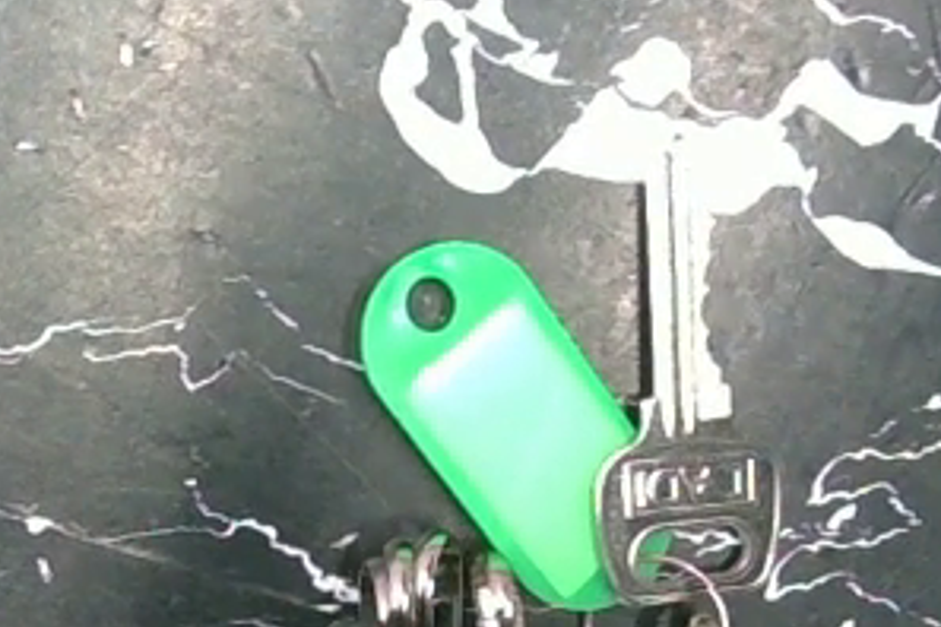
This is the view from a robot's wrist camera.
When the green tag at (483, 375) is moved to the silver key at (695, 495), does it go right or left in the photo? Right
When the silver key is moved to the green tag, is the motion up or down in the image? Up
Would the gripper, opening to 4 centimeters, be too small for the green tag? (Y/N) N
